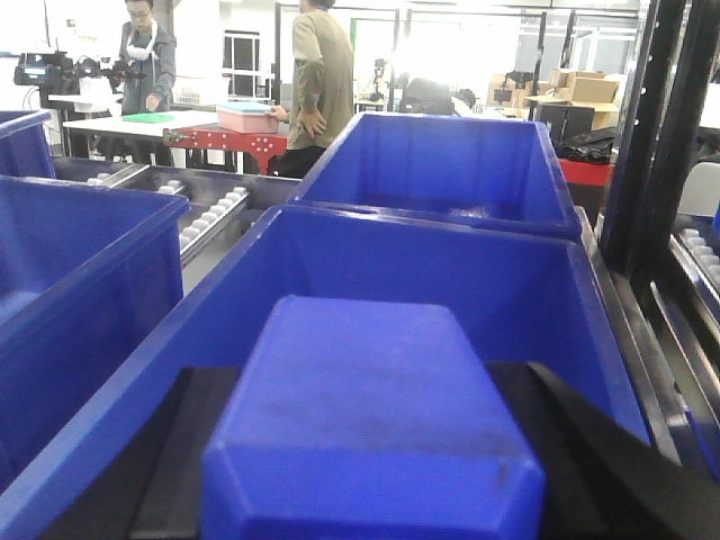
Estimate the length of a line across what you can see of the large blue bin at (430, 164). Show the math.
True span ≈ 35.1 cm
Opposite edges: (326, 151), (565, 182)
Span in pixels = √((565 - 326)² + (182 - 151)²) = 241 px
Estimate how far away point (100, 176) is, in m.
1.201
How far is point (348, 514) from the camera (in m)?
0.063
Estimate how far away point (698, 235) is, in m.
1.004
